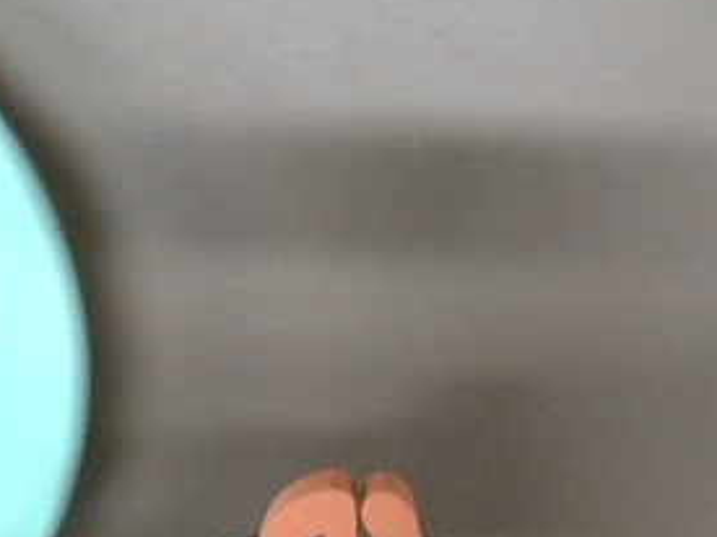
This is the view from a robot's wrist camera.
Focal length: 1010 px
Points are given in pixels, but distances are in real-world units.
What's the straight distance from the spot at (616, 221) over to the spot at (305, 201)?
7.8 cm

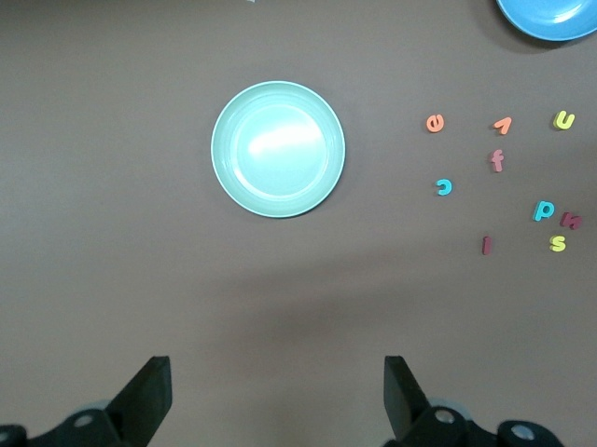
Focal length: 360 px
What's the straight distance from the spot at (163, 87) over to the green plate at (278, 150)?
20.0 cm

